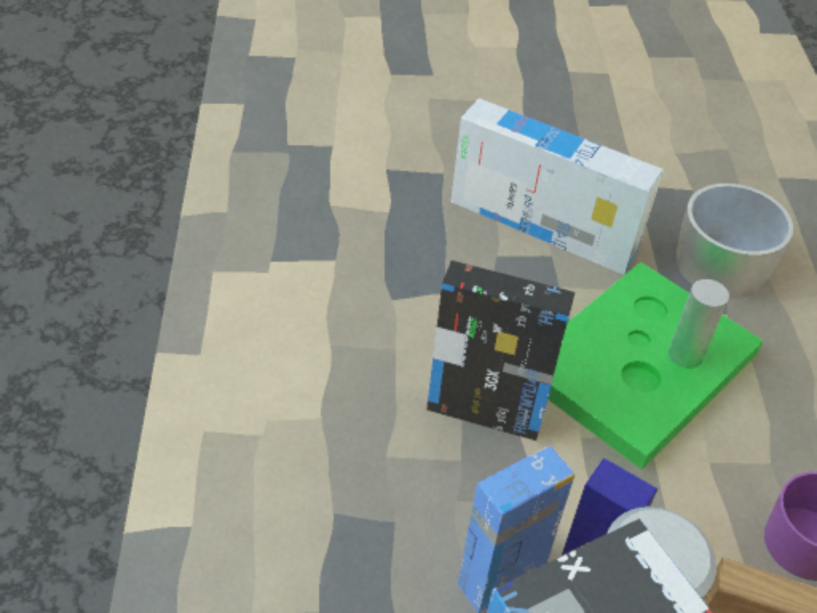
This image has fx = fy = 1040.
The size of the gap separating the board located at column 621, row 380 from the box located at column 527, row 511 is 102mm.
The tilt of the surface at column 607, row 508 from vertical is 1°.
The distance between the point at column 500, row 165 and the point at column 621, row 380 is 196mm.
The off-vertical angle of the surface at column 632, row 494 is 90°.
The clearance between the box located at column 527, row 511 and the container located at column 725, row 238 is 272mm.
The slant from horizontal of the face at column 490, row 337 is 90°.
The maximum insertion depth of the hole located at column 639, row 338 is 4mm.
